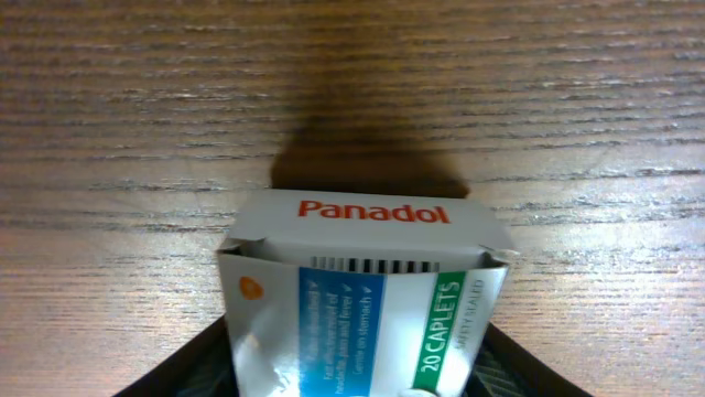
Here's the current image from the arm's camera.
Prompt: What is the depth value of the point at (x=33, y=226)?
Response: ~95 millimetres

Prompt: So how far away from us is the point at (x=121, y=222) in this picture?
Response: ~93 millimetres

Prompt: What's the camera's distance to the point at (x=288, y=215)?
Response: ~70 millimetres

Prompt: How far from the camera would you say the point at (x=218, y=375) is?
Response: ~73 millimetres

